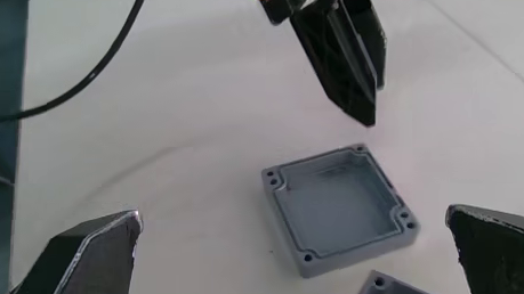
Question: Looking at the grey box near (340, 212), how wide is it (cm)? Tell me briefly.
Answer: Maybe 7 centimetres.

